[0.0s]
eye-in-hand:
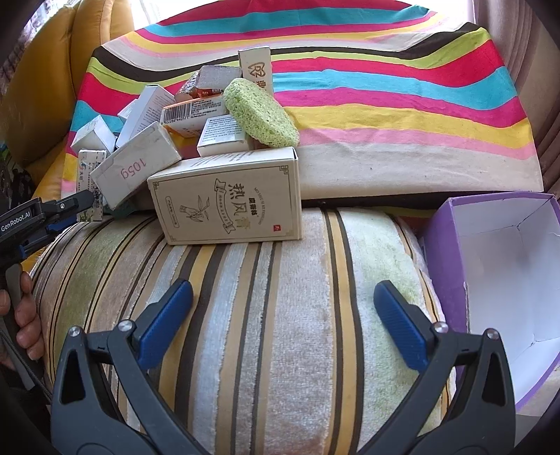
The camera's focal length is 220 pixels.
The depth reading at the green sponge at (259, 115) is 0.132 m.
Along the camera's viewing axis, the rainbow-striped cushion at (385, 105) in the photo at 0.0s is 0.218 m out.
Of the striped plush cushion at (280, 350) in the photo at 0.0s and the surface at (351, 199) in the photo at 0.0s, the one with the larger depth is the surface at (351, 199) in the photo at 0.0s.
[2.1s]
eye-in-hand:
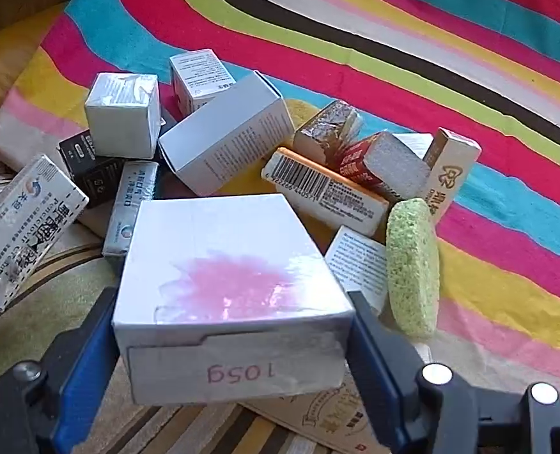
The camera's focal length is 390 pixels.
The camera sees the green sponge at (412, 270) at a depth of 0.180 m.
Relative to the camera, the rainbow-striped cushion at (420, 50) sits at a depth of 0.439 m.
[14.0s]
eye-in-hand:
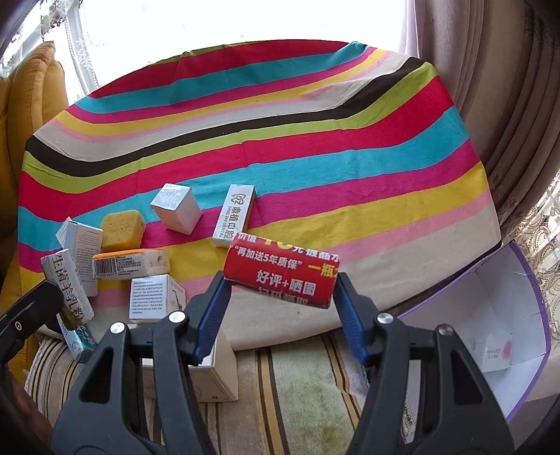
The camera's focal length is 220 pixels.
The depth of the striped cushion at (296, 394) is 0.131 m.
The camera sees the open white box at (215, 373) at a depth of 0.110 m.
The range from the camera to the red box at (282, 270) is 0.095 m.
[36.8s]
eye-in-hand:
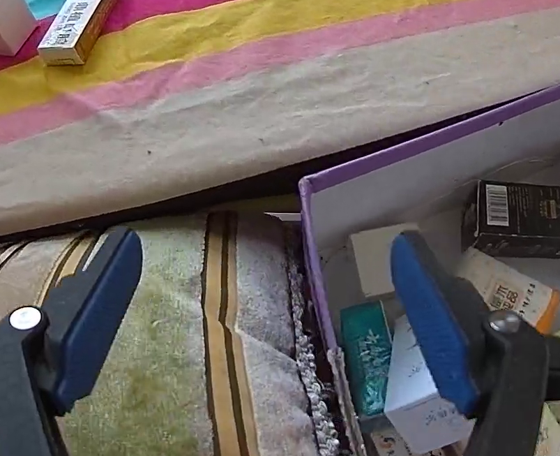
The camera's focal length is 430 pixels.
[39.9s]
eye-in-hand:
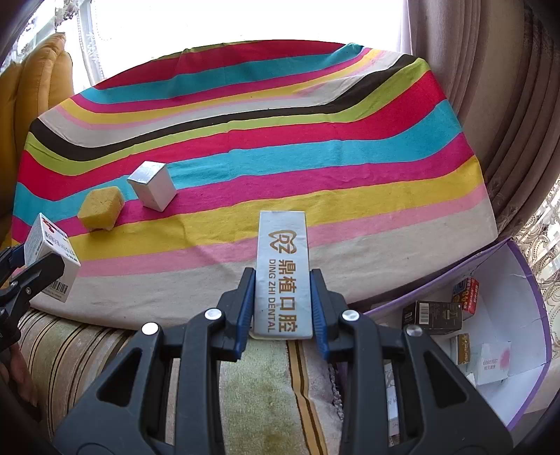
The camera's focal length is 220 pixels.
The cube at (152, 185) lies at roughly 0.191 m from the camera.
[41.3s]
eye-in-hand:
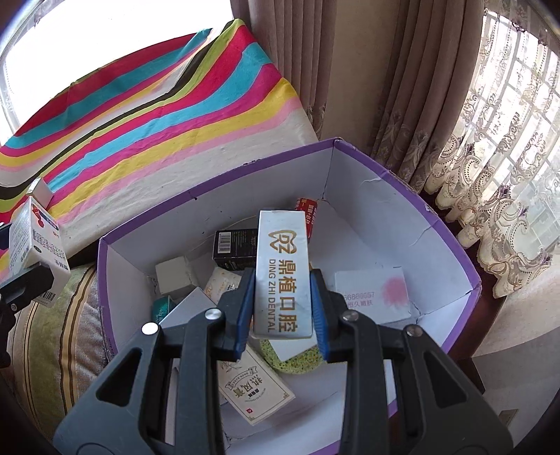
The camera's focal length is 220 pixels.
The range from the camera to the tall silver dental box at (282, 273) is 0.105 m.
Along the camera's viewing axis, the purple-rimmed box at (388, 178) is 0.214 m out.
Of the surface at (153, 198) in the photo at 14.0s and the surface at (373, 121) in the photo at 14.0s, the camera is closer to the surface at (153, 198) in the photo at 14.0s.
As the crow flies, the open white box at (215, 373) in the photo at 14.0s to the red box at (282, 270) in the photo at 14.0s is 0.085 m.
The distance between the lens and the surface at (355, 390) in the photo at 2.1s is 0.159 m.
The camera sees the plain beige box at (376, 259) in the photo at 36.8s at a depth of 0.246 m.
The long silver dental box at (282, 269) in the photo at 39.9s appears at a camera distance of 0.107 m.
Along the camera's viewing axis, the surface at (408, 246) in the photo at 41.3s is 0.221 m out.
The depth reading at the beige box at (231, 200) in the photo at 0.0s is 0.123 m.
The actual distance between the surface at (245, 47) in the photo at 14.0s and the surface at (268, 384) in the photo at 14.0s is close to 0.657 m.
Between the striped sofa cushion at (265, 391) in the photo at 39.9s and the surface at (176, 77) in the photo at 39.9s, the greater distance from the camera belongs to the surface at (176, 77) in the photo at 39.9s.
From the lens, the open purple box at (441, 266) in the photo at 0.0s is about 0.143 m away.
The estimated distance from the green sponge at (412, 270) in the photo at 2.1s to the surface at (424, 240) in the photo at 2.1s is 0.027 m.
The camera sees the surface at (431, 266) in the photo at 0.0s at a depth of 0.157 m.
